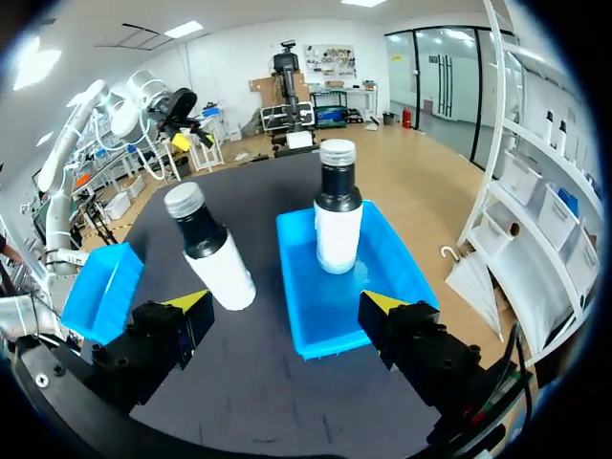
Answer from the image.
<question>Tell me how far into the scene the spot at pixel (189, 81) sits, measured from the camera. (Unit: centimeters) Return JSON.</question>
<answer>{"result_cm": 296.9}</answer>
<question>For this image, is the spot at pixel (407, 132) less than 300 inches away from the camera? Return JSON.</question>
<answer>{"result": true}</answer>
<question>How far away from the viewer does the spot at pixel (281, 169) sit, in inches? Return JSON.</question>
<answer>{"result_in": 25.0}</answer>
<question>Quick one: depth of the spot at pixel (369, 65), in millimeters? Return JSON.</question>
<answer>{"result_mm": 3245}</answer>
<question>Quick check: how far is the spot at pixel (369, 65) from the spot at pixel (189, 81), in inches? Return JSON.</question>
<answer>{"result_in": 152.6}</answer>
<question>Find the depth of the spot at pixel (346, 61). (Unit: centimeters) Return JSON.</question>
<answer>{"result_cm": 319.0}</answer>
